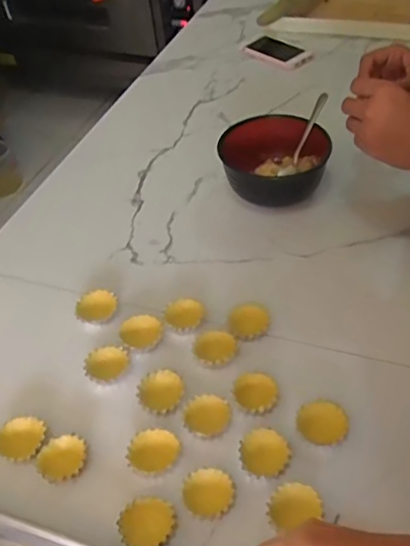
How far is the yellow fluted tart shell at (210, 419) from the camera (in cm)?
50.2
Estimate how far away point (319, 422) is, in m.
0.485
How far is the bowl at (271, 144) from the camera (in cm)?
71.9
